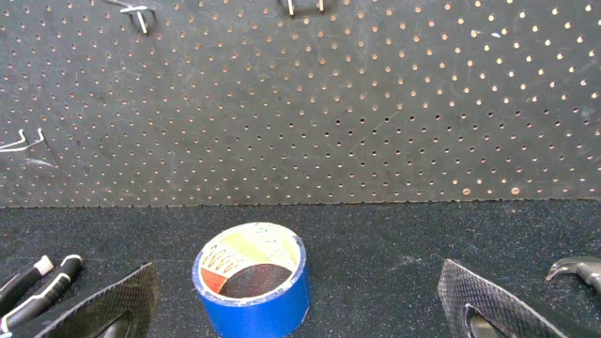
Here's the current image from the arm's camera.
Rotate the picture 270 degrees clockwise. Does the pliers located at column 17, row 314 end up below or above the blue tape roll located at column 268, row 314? below
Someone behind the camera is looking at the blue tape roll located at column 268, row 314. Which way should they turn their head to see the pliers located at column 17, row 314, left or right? left
